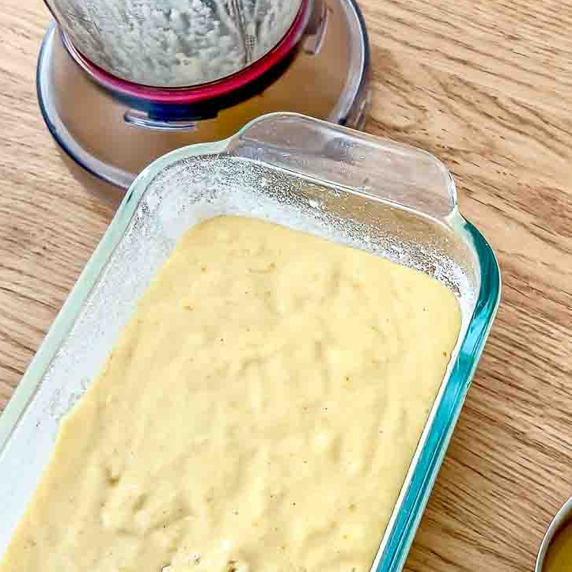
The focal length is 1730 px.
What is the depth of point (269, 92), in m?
0.592
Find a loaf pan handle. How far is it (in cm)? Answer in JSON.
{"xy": [350, 160], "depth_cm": 57.4}
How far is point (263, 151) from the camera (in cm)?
57.9
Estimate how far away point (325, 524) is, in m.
0.529
